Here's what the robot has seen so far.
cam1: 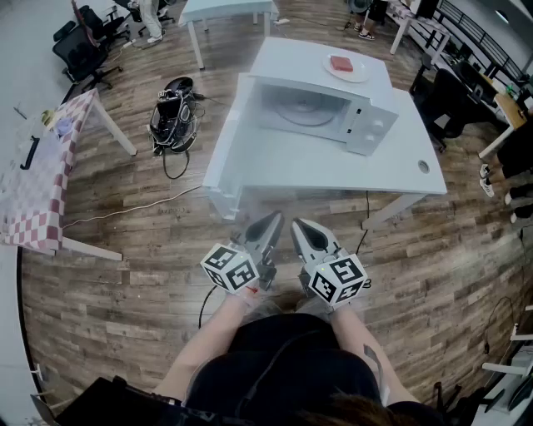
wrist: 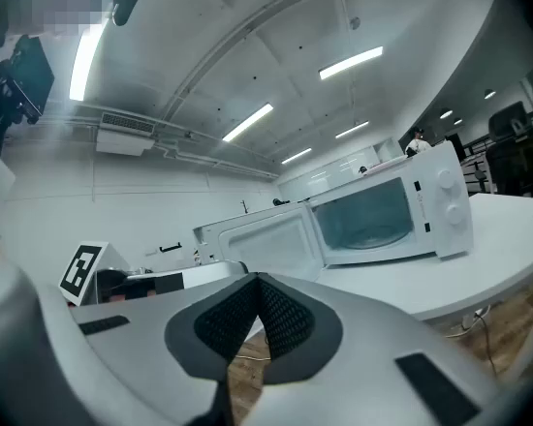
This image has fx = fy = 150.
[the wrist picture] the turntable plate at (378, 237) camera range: 0.47 m
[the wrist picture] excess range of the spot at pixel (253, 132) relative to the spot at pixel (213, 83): 1.66 m
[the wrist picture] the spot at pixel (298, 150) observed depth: 5.06 m
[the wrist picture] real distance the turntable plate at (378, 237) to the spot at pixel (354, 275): 0.20 m
